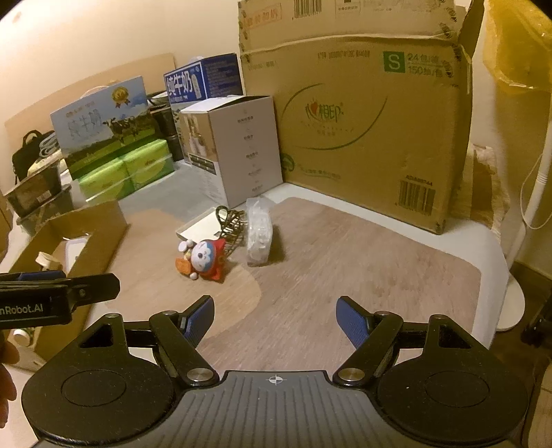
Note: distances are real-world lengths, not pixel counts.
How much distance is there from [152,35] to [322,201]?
74.49 inches

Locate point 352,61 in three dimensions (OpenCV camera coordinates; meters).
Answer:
(0.104, -0.239, 0.276)

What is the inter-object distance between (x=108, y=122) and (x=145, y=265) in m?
0.44

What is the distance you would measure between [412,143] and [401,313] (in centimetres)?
21.4

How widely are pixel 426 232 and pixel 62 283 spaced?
0.42 meters

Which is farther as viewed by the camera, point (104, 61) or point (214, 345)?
point (104, 61)

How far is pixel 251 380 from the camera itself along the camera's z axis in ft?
0.18

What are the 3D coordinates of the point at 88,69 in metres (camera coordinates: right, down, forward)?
(-1.226, -1.113, 1.079)

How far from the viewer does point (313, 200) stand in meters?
0.44

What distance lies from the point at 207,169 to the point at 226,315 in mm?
275

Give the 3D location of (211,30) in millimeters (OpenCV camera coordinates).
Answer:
(-377, -1237, 1131)

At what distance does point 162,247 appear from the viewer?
39.0cm

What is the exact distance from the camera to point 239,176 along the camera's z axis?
1.436ft

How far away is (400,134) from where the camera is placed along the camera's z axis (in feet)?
0.96

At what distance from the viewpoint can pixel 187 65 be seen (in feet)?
1.47

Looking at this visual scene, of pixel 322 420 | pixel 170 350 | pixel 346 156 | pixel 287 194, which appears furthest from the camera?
pixel 287 194

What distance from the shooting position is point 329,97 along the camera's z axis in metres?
0.34

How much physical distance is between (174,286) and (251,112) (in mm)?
301

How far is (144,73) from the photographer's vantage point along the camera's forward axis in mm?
1365

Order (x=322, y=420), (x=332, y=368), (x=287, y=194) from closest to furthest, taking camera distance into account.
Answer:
(x=322, y=420), (x=332, y=368), (x=287, y=194)

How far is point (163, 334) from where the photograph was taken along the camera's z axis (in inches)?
3.00

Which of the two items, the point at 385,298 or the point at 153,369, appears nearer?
the point at 153,369

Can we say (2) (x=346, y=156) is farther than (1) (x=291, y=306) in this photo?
Yes
